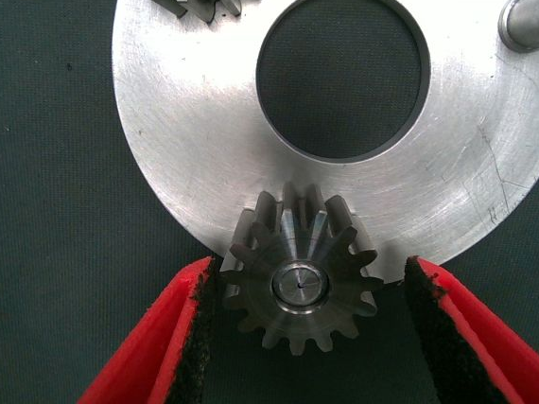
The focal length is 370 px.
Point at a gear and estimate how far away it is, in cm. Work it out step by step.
Position in the image: (300, 280)
Edges: (258, 199), (330, 335)
Span in the image = sqrt((330 - 258)^2 + (335 - 199)^2) = 154 px
Actual span: about 4.2 cm
Depth = focal length * actual span / span in the image = 370 * 4.2 / 154 = 10.1 cm
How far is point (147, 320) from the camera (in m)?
0.071
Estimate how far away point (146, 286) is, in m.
0.132
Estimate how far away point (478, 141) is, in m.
0.112
